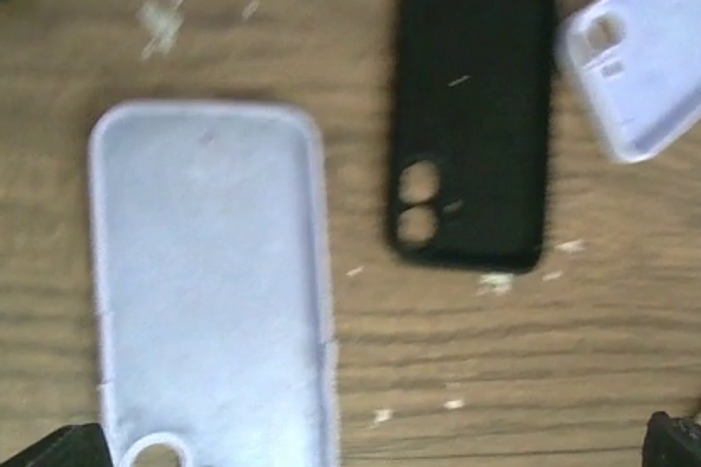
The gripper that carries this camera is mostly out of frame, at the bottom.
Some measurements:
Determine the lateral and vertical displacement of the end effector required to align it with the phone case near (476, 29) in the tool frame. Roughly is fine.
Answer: 4 cm right and 3 cm up.
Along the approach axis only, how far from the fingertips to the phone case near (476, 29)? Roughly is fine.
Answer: Close to 21 cm.
